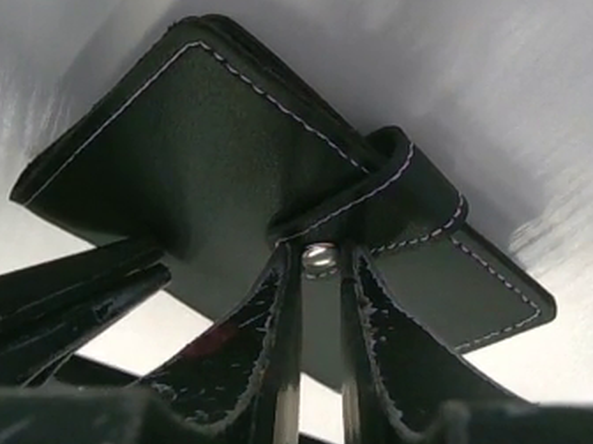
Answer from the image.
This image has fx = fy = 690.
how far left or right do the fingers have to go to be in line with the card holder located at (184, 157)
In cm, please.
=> Left: 2.7 cm
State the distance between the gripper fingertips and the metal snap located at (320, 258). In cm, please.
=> 0.6 cm
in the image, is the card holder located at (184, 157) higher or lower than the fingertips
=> Higher
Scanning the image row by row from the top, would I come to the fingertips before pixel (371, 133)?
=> No
